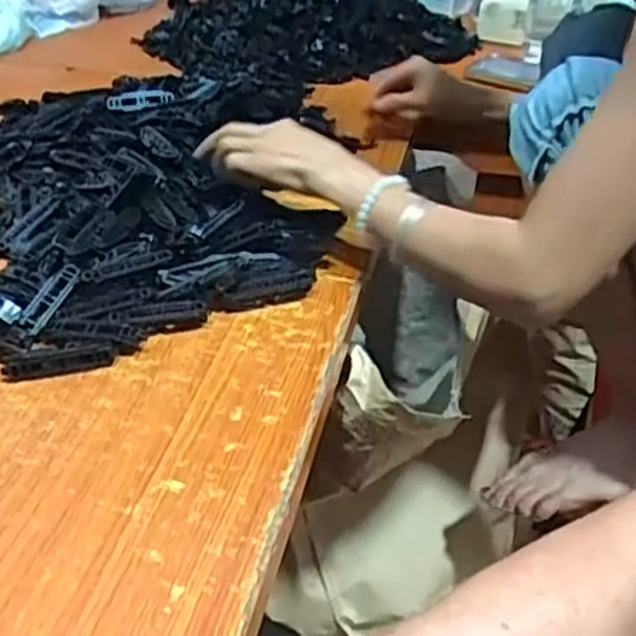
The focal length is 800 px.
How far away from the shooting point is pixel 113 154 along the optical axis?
2.598 ft

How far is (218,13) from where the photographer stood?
1150 millimetres

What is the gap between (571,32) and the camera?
0.72 metres

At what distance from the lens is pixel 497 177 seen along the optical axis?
1087 mm

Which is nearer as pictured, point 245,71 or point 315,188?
point 315,188

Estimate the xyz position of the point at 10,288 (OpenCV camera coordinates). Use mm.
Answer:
(-249, -24, 636)

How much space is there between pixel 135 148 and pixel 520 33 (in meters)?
0.63

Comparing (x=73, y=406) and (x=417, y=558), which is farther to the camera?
(x=417, y=558)

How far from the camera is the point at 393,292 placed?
3.305ft

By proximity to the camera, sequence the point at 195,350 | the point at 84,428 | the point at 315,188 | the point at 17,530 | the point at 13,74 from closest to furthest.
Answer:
the point at 17,530 < the point at 84,428 < the point at 195,350 < the point at 315,188 < the point at 13,74

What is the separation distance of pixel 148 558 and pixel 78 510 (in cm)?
6.0

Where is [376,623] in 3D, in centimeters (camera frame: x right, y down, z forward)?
(5.7, 30.4, 80.9)

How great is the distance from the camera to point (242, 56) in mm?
1045

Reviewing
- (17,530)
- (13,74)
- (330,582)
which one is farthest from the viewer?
(13,74)

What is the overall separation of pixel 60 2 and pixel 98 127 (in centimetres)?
48.0

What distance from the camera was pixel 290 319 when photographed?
636mm

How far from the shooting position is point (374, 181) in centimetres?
64.7

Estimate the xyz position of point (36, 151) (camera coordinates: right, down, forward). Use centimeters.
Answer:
(-29.5, -17.4, 82.3)

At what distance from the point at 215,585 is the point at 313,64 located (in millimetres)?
803

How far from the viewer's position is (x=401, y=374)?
1078mm

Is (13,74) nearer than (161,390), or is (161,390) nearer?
(161,390)

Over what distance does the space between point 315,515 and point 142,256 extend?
337 millimetres

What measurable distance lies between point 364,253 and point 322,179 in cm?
7.3
